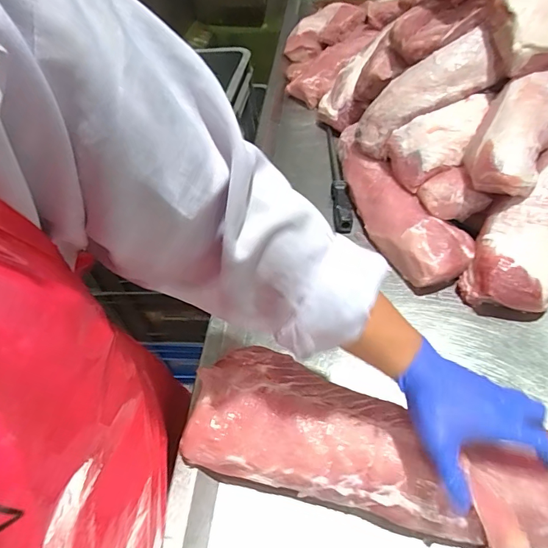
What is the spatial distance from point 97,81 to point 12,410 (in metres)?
0.161

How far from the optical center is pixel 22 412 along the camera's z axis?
8.45 inches

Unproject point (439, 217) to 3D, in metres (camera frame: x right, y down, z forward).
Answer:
(0.274, -0.093, 0.669)

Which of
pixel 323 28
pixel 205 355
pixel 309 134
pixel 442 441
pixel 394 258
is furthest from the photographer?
pixel 323 28

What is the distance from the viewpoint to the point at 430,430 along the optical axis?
0.378 meters

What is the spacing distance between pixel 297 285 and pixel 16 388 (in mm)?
211

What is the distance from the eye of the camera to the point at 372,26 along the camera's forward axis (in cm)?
113.6

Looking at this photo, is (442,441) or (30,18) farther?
(442,441)

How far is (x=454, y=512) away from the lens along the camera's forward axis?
40.0cm

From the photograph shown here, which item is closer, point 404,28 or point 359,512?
point 359,512

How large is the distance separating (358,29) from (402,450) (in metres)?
1.216

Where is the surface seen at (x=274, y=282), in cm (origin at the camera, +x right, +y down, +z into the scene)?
(0.2, 0.7, 36.0)

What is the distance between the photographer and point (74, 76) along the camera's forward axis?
0.644 feet

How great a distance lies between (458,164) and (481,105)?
0.112 m

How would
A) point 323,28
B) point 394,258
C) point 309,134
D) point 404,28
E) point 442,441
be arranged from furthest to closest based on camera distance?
point 323,28, point 309,134, point 404,28, point 394,258, point 442,441

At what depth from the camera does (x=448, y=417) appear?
37.5 cm

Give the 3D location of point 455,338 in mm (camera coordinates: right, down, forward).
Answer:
(260, 91, 583)

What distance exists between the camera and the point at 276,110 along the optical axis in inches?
42.39

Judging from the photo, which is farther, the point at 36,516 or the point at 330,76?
the point at 330,76

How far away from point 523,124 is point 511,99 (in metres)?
0.053

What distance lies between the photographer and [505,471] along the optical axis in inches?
15.64

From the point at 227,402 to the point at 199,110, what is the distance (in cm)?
31.7

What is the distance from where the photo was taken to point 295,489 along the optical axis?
45.6cm
